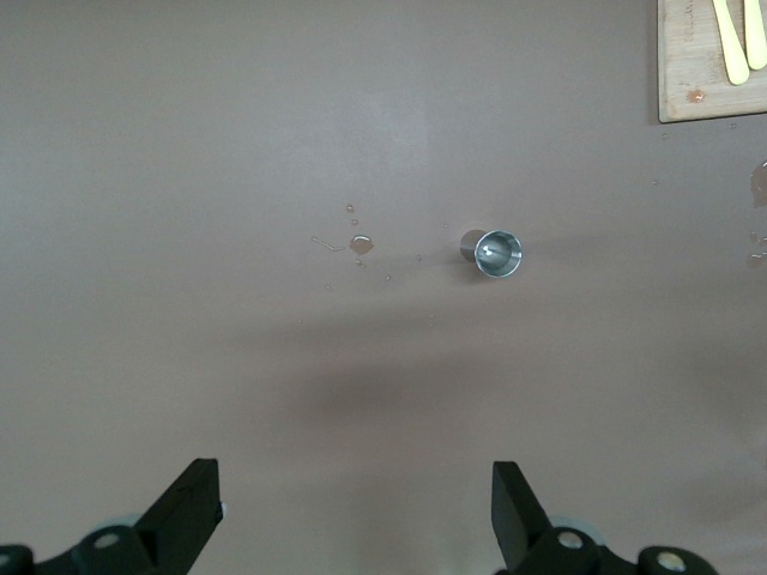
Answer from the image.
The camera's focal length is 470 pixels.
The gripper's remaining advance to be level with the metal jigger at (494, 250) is 37.6 centimeters.
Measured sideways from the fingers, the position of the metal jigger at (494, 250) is 13.2 centimeters to the right.
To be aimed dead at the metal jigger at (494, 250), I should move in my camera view up.
